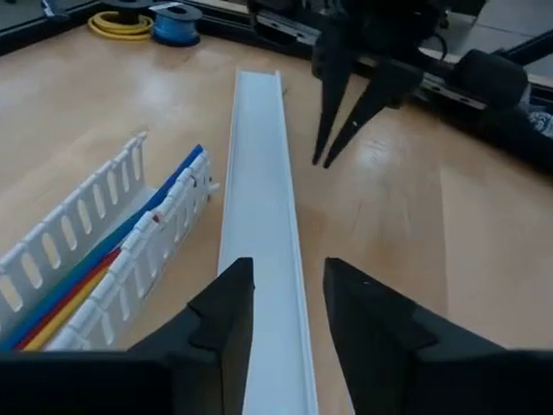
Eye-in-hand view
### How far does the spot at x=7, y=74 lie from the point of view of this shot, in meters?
0.362

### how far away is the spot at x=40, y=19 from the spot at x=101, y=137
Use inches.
10.0

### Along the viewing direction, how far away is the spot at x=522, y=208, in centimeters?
32.9

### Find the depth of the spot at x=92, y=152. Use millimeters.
290

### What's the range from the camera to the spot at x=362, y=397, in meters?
0.080

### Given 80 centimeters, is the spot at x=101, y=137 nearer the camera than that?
Yes.

